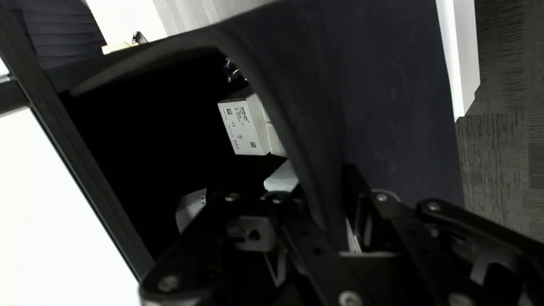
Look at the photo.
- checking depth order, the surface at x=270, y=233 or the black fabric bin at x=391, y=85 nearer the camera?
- the surface at x=270, y=233
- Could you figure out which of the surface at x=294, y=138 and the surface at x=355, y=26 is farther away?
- the surface at x=355, y=26
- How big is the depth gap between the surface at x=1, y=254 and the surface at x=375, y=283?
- approximately 12.3 centimetres
